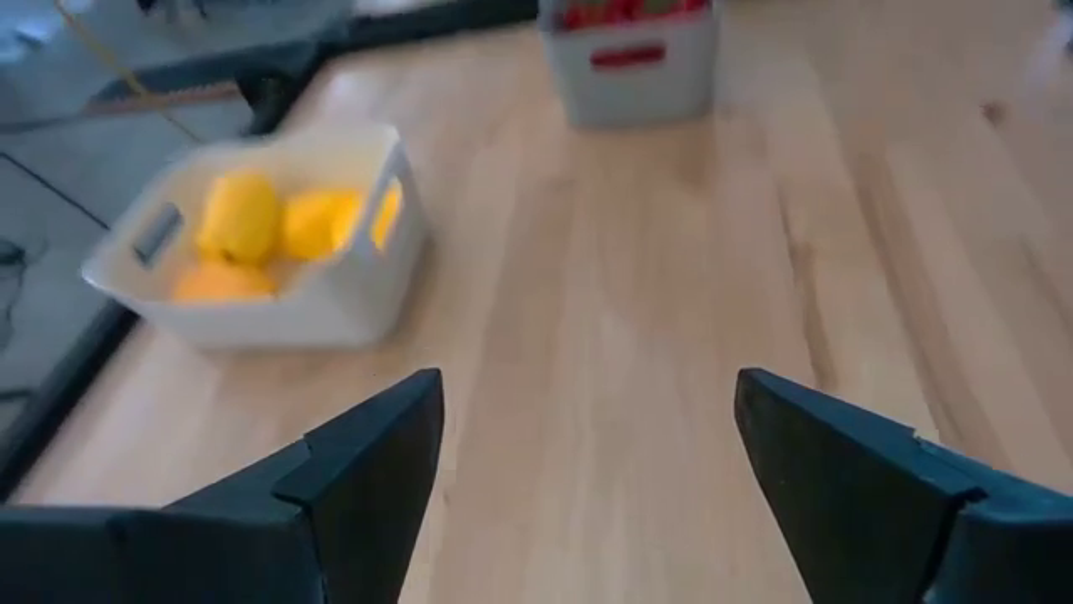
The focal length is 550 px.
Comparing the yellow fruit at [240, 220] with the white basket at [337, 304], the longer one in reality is the white basket.
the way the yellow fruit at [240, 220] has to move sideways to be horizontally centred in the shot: right.
